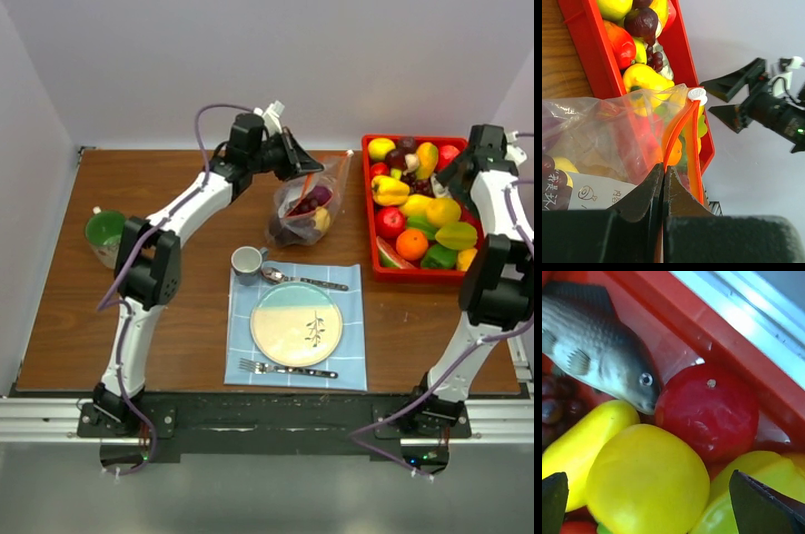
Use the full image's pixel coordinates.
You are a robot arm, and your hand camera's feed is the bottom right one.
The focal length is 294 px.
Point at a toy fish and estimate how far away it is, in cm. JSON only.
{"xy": [588, 345], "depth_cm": 22.2}
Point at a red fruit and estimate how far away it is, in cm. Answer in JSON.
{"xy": [707, 413], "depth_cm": 18.3}
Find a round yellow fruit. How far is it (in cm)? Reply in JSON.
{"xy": [637, 502], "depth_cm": 15.9}
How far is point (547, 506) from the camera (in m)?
0.121
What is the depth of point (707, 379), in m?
0.184
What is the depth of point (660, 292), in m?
0.175
